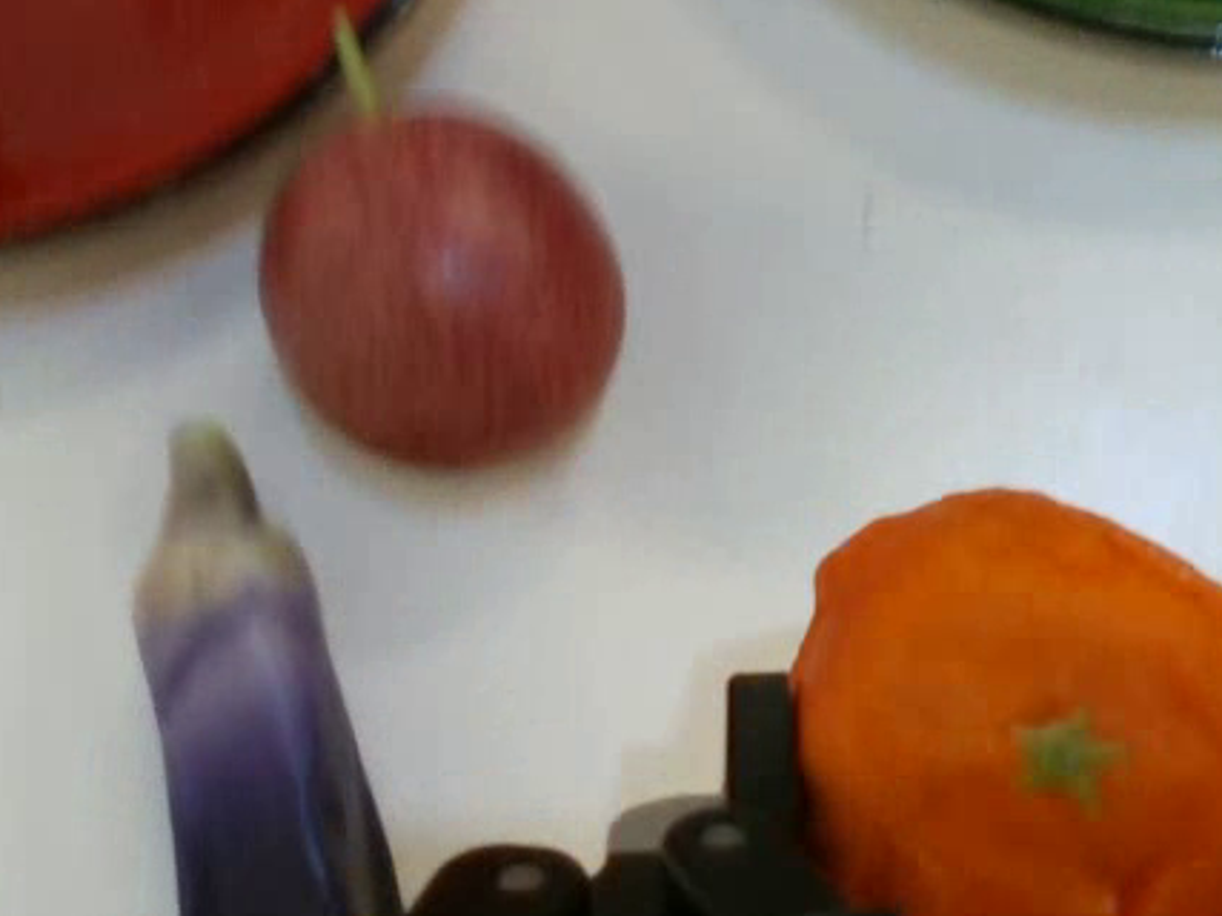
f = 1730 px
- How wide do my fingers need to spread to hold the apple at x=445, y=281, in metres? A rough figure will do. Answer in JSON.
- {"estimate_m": 0.06}
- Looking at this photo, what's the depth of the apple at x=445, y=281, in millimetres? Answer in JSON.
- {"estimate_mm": 284}
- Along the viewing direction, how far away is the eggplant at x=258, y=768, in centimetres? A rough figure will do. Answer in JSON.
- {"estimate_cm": 29}
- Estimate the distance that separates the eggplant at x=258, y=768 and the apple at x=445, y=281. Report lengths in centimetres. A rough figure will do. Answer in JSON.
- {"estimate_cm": 9}
